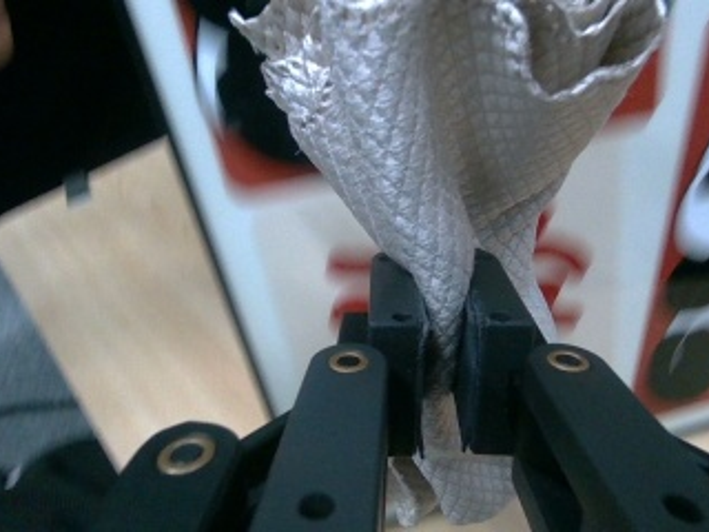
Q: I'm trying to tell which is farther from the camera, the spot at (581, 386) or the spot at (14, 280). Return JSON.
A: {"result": "spot at (14, 280)"}
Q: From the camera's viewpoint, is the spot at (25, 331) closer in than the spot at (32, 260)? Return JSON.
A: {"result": false}
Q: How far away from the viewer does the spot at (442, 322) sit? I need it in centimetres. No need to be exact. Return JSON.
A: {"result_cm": 8}
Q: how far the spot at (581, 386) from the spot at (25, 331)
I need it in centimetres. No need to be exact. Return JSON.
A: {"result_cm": 146}
